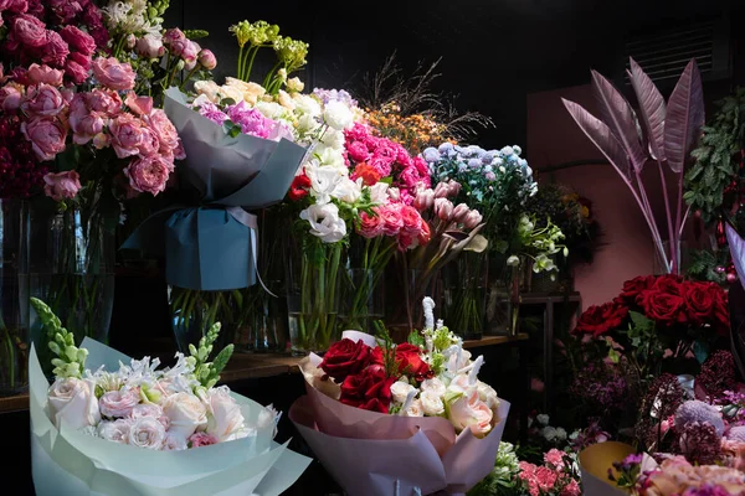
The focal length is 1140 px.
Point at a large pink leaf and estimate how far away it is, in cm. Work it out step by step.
Position in the image: (684, 117)
Endpoints: (674, 171), (694, 58)
Apparent size = √((694 - 674)² + (171 - 58)²) = 115 px
Real size ≈ 38.8 cm
Depth = focal length × real size / apparent size = 1140 × 38.8 / 115 = 384.6 cm
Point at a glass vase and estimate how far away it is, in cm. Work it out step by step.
Position in the image: (71, 273)
Endpoints: (50, 376), (70, 208)
Apparent size = √((70 - 50)² + (376 - 208)²) = 169 px
Real size ≈ 33.0 cm
Depth = focal length × real size / apparent size = 1140 × 33.0 / 169 = 222.6 cm
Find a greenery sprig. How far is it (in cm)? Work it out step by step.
Position in the image: (61, 344)
Endpoints: (35, 298), (78, 377)
Apparent size = √((78 - 35)² + (377 - 298)²) = 90 px
Real size ≈ 16.3 cm
Depth = focal length × real size / apparent size = 1140 × 16.3 / 90 = 206.5 cm
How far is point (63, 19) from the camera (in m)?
2.224
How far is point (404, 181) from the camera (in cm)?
278.1
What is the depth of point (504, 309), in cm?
309.6
